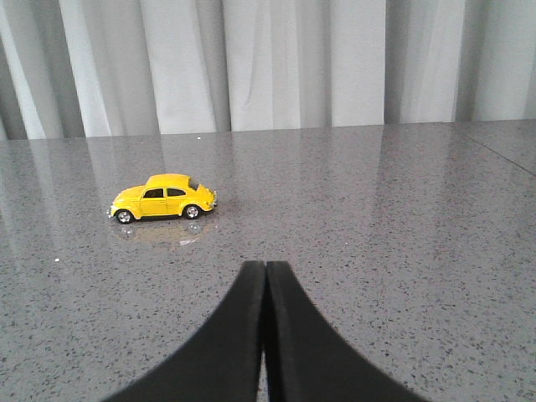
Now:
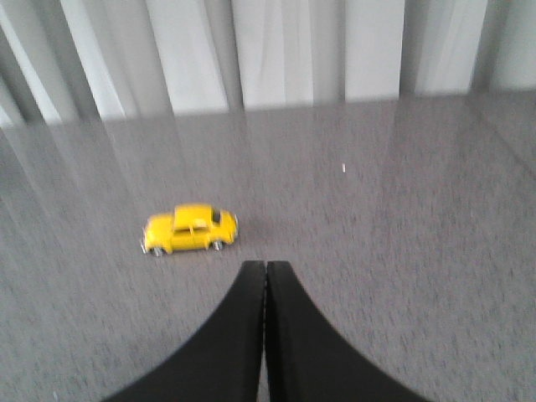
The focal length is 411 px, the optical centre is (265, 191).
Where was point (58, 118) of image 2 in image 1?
[42, 134]
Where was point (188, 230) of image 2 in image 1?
[160, 191]
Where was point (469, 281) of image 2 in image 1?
[472, 242]
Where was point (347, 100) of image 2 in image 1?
[334, 124]
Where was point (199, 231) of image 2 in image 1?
[173, 194]
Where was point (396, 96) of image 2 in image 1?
[382, 122]
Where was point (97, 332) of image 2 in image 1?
[40, 283]
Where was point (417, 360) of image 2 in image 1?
[420, 304]
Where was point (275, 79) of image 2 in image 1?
[263, 101]
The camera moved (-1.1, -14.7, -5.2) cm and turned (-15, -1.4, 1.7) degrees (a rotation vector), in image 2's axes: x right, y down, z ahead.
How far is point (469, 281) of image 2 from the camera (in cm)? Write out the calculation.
Same point in image 1: (472, 242)
Lens distortion: small
Corrected for the turn = (472, 242) rotated by (15, 1.4, -1.7) degrees = (485, 127)
Disparity in y = 127 - 281 = -154 px
Pixels from centre = 127 - 191 = -64 px
Depth = (focal length * move down - pixels from centre * move ahead) / disparity = (411 * (-14.7) - (-64) * (-5.2)) / (-154) = (-6041.7 - 332.8) / (-154) = -6374.5 / (-154) = 41.4 cm
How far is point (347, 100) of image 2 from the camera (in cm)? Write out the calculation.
Same point in image 1: (334, 124)
Lens distortion: small
Corrected for the turn = (334, 124) rotated by (15, 1.4, -1.7) degrees = (347, 3)
Disparity in y = 3 - 100 = -97 px
Pixels from centre = 3 - 191 = -188 px
Depth = (focal length * move down - pixels from centre * move ahead) / disparity = (411 * (-14.7) - (-188) * (-5.2)) / (-97) = (-6041.7 - 977.6) / (-97) = -7019.3 / (-97) = 72.4 cm
